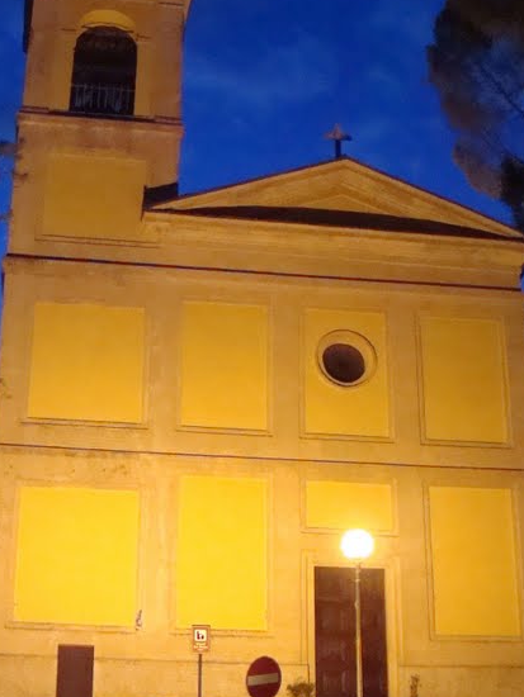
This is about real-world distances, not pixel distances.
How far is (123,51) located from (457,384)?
922 cm

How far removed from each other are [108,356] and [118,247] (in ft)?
6.82

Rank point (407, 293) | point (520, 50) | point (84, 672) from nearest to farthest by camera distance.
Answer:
point (520, 50)
point (84, 672)
point (407, 293)

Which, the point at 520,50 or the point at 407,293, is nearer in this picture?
the point at 520,50

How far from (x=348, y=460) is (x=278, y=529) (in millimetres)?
1713

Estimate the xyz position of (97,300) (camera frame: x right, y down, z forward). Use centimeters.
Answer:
(-284, -82, 2087)

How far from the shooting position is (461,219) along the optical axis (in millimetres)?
22402

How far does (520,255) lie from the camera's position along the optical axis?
72.9ft

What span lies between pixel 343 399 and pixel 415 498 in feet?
6.84

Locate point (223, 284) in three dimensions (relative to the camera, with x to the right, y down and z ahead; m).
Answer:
(-0.67, -1.12, 21.30)

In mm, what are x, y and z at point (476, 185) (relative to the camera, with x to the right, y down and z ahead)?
(2605, -1983, 14841)

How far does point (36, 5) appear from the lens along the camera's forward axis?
76.7 ft

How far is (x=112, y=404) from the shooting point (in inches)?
796

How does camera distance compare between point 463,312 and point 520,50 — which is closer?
point 520,50

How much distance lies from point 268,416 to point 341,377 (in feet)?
5.39

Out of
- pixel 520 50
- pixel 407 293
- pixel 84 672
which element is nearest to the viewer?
pixel 520 50

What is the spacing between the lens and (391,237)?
21.9 metres

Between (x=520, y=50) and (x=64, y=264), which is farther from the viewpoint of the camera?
(x=64, y=264)

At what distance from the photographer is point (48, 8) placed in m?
23.4

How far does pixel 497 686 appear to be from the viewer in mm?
19514

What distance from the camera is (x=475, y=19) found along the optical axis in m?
13.1

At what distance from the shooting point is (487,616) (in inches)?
789

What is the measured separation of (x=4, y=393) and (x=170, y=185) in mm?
5089
